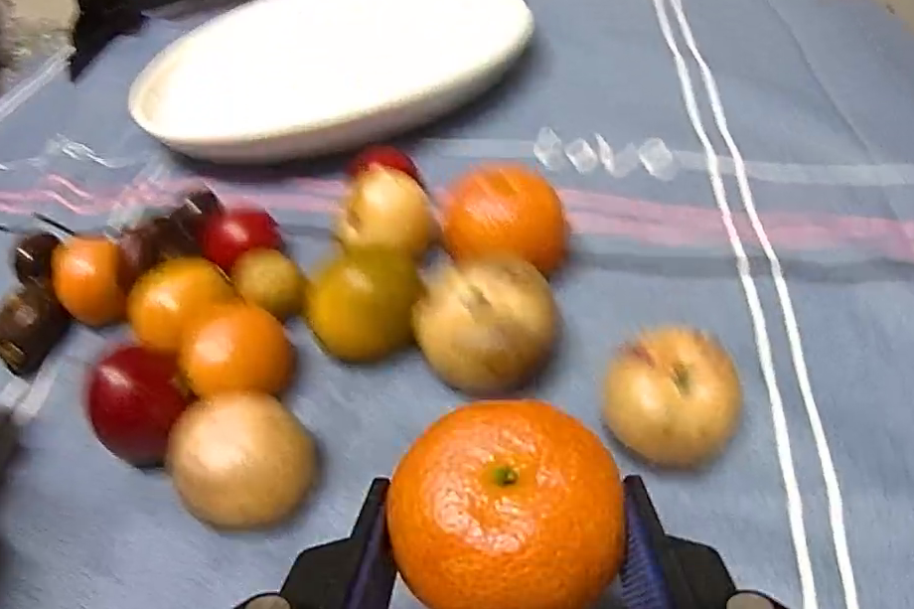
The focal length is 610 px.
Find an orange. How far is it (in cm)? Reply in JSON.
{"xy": [506, 505], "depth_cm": 9.5}
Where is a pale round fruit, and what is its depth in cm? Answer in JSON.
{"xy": [240, 460], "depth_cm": 15.1}
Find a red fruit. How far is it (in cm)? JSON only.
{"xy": [135, 396], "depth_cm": 16.3}
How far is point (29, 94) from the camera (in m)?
0.424
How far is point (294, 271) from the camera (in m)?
0.215
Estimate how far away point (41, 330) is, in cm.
20.7
